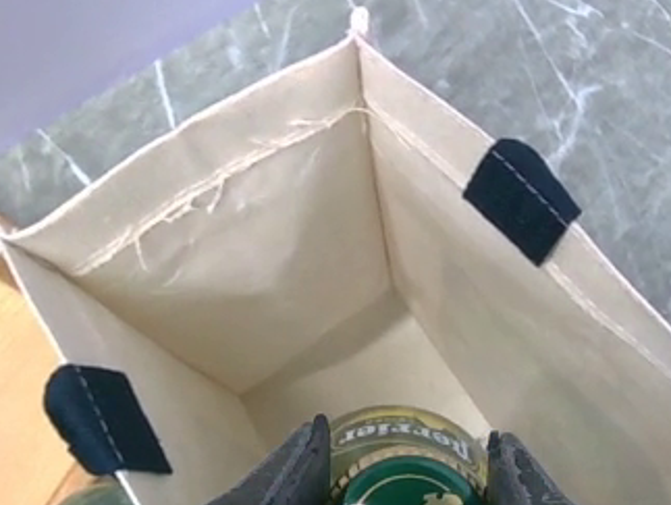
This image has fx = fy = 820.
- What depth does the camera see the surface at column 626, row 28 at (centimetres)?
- around 58.0 cm
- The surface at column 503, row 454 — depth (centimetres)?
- around 13.7 cm
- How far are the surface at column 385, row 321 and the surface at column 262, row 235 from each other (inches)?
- around 7.6 in
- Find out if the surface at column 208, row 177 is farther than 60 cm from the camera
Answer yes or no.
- no
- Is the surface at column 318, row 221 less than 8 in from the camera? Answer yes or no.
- no
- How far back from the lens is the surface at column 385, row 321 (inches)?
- around 20.1 in
